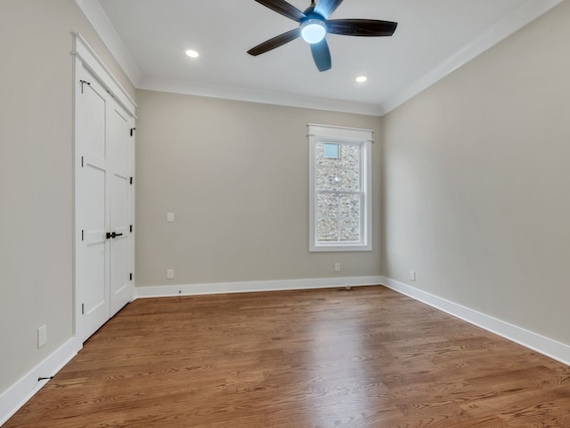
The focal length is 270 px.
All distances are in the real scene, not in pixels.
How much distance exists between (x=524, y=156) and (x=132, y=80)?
425 cm

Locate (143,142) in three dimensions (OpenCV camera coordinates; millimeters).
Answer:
(-1831, -927, 3544)

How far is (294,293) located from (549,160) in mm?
3023

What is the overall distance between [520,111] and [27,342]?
3966 millimetres

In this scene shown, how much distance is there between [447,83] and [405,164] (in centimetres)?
110

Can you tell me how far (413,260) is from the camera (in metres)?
3.57

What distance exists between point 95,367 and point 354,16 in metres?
3.48

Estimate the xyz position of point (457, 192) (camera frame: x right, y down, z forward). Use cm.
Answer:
(190, -23, 287)

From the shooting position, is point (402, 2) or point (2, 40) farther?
point (402, 2)

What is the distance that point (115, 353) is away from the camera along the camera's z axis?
6.99 feet

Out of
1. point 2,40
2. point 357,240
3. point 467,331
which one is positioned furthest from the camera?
point 357,240

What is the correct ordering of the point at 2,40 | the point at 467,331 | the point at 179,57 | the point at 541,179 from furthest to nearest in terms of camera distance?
the point at 179,57 → the point at 467,331 → the point at 541,179 → the point at 2,40

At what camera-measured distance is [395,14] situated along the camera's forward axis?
2304 millimetres

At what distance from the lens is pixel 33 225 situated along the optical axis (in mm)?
1660

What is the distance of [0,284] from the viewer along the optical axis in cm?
143

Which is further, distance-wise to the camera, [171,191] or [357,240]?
[357,240]

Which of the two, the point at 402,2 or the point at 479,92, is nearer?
the point at 402,2

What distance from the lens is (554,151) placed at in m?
2.00

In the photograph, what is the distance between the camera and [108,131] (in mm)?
2746

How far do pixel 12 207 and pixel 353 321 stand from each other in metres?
2.76

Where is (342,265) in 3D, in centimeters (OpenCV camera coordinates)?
(90, 80, 414)

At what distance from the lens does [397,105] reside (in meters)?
3.90

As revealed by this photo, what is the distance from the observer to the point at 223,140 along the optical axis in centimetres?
378
